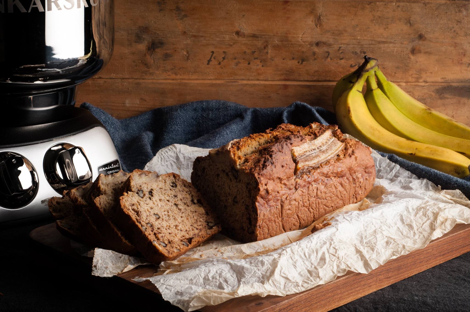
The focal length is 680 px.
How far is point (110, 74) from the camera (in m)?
1.05
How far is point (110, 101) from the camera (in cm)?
106.7
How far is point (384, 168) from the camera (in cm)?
89.1
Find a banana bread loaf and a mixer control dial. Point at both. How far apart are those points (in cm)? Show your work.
Banana bread loaf: pixel (283, 179), depth ≈ 72.8 cm
Mixer control dial: pixel (66, 167), depth ≈ 73.4 cm
Gap in the image plane ≈ 23.4 cm
Depth gap = 73.4 - 72.8 = 0.6 cm
Distance = √(gap in the image plane² + depth gap²) = √(23.4² + 0.6²) = 23.4 cm
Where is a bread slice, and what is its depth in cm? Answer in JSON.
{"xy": [164, 215], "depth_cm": 69.9}
